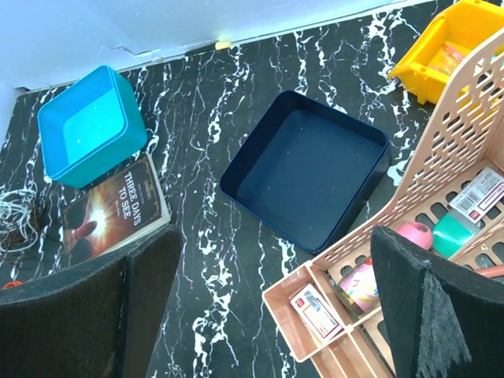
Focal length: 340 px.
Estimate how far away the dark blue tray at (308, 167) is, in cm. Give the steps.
Actual size: about 19.6 cm
Edges: (253, 130), (363, 204)
Apparent size = sqrt((363 - 253)^2 + (204 - 130)^2) = 133 px
Distance from the camera = focal length * actual size / apparent size = 340 * 19.6 / 133 = 50.1 cm
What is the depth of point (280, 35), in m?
0.62
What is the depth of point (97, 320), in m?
0.09
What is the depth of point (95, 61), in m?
0.74
